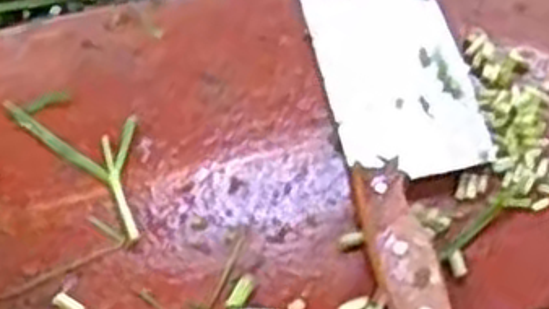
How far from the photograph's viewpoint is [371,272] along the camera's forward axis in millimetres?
570

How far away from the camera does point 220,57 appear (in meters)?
0.672

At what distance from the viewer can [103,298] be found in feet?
1.896

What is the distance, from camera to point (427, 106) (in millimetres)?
631

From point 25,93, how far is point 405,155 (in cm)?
23.3

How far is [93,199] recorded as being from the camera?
61.3 cm

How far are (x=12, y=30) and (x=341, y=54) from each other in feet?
0.703

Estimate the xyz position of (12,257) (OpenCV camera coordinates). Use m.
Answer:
(-0.141, 0.056, 0.591)

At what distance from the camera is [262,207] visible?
0.602m

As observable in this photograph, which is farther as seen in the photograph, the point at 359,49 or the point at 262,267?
the point at 359,49

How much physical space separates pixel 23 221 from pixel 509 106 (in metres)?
0.283

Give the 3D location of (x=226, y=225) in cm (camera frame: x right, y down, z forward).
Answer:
(-2.6, 3.9, 59.8)

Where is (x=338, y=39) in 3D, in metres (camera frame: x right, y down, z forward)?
(0.039, -0.070, 0.673)

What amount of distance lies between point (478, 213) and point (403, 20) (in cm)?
14.2

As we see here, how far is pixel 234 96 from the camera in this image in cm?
65.2

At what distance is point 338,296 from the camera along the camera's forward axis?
0.577 m

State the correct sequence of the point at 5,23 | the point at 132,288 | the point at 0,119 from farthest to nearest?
the point at 5,23, the point at 0,119, the point at 132,288

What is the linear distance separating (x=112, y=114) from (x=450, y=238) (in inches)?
8.23

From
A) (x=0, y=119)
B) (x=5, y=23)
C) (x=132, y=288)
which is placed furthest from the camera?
(x=5, y=23)

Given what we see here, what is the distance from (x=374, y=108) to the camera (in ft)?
2.082

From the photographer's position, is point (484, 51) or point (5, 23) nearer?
point (484, 51)

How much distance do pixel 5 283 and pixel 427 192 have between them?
0.235 metres

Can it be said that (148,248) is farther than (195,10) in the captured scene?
No
